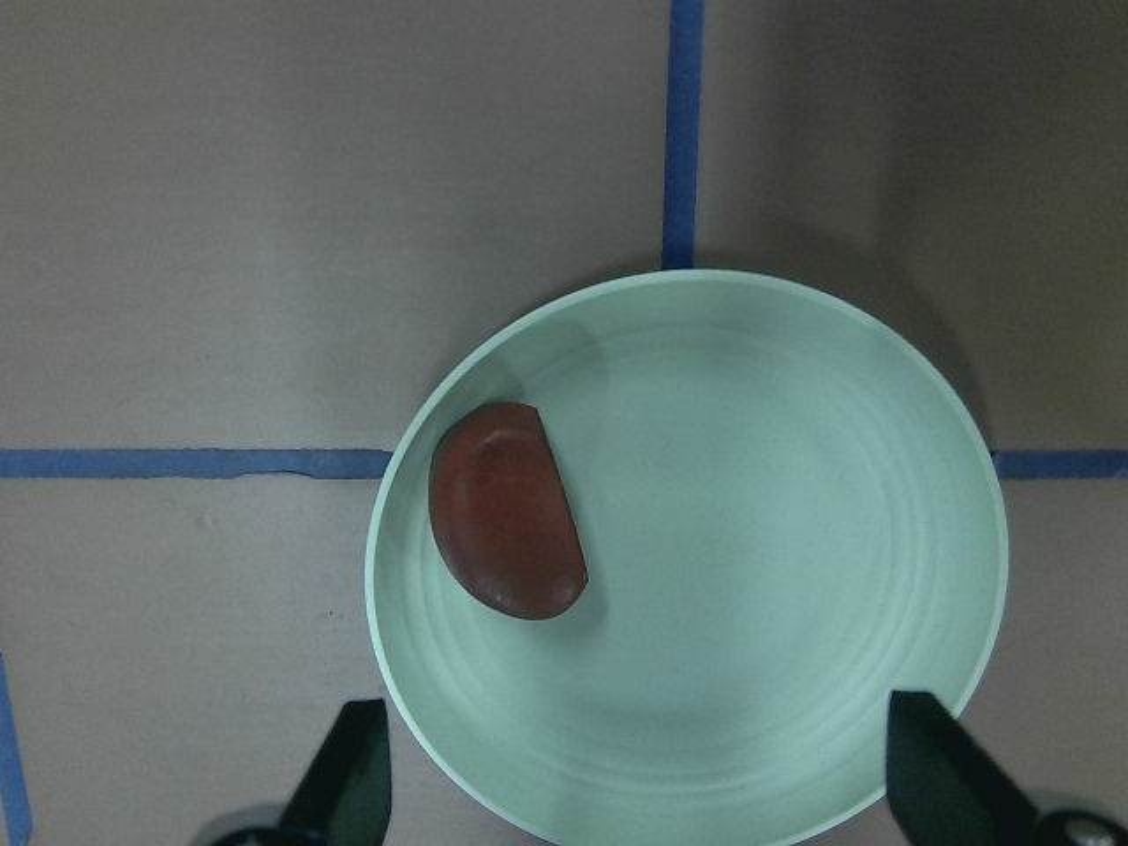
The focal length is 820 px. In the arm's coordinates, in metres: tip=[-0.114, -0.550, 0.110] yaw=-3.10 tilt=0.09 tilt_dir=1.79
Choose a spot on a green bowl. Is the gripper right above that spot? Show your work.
Green bowl: at (794, 529)
Where the gripper would land: (603, 533)
Gap right in the picture ≈ 0.063 m
Gap up in the picture ≈ -0.001 m
Picture right, in the arm's axes = (cos(yaw), sin(yaw)) = (cos(-3.10), sin(-3.10)) = (-0.999, -0.042)
Picture up, in the arm's axes = (-sin(yaw), cos(yaw)) = (0.042, -0.999)
Move = gap right × picture right + gap up × picture up = 0.063 × (-0.999, -0.042) + (-0.001) × (0.042, -0.999) = (-0.063, -0.002) m
Goal = tip + move = (-0.114, -0.550) + (-0.063, -0.002) = (-0.177, -0.552) m
Length of the move = √((-0.063)² + (-0.002)²) = 0.063 m
Lined up (within 0.02 m)? 0.063 ≥ 0.02, so no
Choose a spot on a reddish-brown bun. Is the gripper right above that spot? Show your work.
Reddish-brown bun: at (506, 536)
Where the gripper would land: (603, 533)
Gap right in the picture ≈ -0.030 m
Gap up in the picture ≈ 0.012 m
Picture right, in the arm's axes = (cos(yaw), sin(yaw)) = (cos(-3.10), sin(-3.10)) = (-0.999, -0.042)
Picture up, in the arm's axes = (-sin(yaw), cos(yaw)) = (0.042, -0.999)
Move = gap right × picture right + gap up × picture up = -0.030 × (-0.999, -0.042) + 0.012 × (0.042, -0.999) = (0.030, -0.011) m
Goal = tip + move = (-0.114, -0.550) + (0.030, -0.011) = (-0.084, -0.561) m
Length of the move = √(0.030² + (-0.011)²) = 0.032 m
Lined up (within 0.02 m)? 0.032 ≥ 0.02, so no
